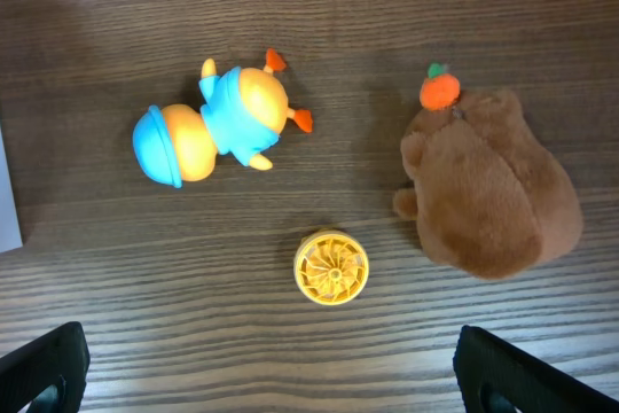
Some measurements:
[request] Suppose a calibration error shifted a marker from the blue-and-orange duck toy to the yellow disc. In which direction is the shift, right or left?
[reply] Right
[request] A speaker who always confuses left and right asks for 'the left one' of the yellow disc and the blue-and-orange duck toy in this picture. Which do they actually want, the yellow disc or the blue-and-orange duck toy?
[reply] The yellow disc
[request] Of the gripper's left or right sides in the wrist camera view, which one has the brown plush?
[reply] Right
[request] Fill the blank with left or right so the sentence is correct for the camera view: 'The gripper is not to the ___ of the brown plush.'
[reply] Right
